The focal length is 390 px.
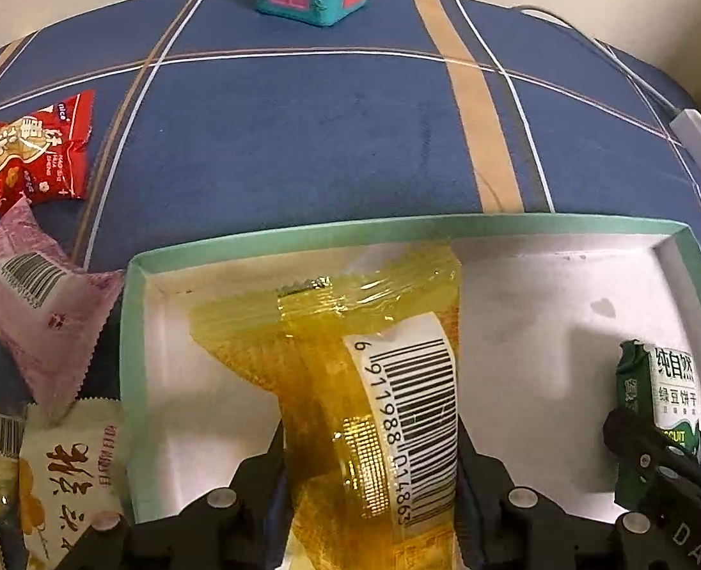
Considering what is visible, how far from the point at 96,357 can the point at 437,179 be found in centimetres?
17.5

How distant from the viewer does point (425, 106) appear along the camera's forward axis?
0.21 metres

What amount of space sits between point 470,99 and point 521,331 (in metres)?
0.15

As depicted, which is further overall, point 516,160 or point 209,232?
point 516,160

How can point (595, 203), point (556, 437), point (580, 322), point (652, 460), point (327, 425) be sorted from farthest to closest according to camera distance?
point (595, 203)
point (580, 322)
point (556, 437)
point (652, 460)
point (327, 425)

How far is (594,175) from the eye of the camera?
0.696 ft

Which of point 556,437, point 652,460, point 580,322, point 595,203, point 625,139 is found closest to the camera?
point 652,460

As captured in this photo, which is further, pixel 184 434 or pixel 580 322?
pixel 580 322

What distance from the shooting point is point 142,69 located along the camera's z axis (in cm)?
20.9

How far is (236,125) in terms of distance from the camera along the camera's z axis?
0.626ft

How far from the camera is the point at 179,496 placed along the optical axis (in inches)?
4.54

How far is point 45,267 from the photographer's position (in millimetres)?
113

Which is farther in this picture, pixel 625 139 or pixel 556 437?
pixel 625 139

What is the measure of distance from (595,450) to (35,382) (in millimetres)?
230

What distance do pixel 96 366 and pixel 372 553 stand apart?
0.408 feet

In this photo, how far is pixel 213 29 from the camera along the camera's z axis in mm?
235

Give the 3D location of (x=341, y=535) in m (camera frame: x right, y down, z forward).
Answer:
(-0.003, 0.058, 0.079)

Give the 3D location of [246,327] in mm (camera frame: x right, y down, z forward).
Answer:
(-25, 10, 91)

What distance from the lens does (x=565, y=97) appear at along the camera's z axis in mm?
246

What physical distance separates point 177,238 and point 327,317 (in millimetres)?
105

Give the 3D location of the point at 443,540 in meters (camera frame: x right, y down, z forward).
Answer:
(0.023, 0.064, 0.082)

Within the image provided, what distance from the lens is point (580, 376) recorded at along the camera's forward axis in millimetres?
153

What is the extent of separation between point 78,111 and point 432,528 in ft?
0.82
